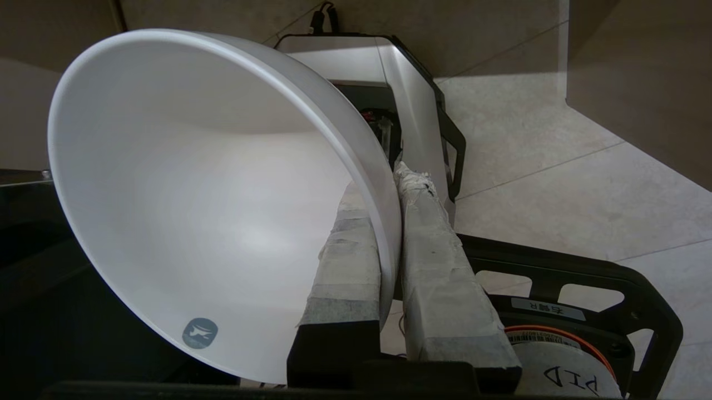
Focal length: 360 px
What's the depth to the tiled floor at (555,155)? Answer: About 98.6 centimetres
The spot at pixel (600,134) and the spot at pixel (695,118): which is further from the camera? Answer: The spot at pixel (600,134)
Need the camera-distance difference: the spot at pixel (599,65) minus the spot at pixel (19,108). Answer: About -26.1 centimetres
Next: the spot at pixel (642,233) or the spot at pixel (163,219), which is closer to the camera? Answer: The spot at pixel (163,219)
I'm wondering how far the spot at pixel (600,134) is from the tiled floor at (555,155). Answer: About 11.4 centimetres
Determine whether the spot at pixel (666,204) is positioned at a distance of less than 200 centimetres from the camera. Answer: Yes
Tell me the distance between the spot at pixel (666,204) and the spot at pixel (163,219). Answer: About 122.4 centimetres
